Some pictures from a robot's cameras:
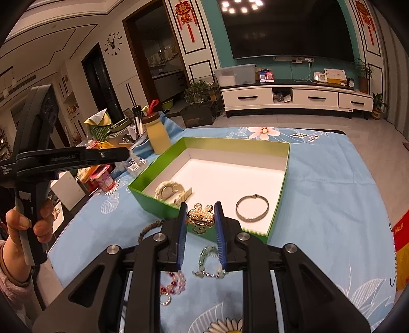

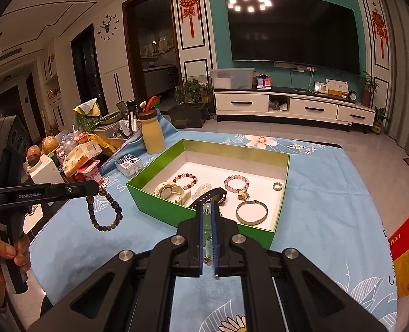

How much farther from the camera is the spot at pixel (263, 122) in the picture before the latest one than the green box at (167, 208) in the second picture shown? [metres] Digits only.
1.322

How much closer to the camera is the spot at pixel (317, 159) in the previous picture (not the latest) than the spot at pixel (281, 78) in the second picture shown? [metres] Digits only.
1.420

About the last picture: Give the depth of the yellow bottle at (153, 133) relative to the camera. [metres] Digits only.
0.530

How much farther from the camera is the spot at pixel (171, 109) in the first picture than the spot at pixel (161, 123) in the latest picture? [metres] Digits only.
2.496

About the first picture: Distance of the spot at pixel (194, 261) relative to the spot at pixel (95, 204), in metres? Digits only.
0.369

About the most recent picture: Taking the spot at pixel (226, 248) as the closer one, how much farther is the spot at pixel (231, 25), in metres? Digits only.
1.423

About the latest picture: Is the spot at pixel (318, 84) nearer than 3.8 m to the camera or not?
yep

